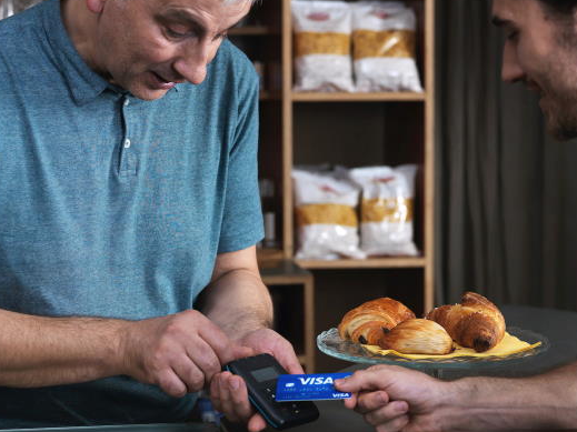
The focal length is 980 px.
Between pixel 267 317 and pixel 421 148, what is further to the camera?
pixel 421 148

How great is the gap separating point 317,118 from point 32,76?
92.8 inches

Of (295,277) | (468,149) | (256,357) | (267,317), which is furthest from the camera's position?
(468,149)

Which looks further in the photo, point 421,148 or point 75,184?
point 421,148

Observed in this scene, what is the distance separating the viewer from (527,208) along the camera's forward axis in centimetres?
376

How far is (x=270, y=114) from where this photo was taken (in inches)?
135

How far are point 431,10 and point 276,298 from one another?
1081mm

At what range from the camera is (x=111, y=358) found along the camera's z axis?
1.28m

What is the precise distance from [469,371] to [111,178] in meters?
0.62

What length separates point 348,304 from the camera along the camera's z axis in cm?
379

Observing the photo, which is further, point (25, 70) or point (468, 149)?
point (468, 149)

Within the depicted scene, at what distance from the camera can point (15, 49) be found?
1398mm

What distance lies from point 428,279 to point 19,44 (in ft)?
7.19

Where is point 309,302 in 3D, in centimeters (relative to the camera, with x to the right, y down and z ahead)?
(7, 27, 310)

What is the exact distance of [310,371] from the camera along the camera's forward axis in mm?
3195

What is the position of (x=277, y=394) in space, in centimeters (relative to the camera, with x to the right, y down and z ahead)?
(-1, 21, 115)

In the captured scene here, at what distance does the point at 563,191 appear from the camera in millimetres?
3583

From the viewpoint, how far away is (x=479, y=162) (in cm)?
373

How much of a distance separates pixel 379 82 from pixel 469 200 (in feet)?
2.36

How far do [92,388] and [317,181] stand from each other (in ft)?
6.26

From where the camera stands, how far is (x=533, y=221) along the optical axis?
3.74 meters

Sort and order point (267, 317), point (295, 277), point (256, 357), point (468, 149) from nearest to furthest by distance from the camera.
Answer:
point (256, 357) → point (267, 317) → point (295, 277) → point (468, 149)

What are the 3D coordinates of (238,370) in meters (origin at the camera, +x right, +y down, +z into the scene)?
(-0.06, 0.19, 1.20)
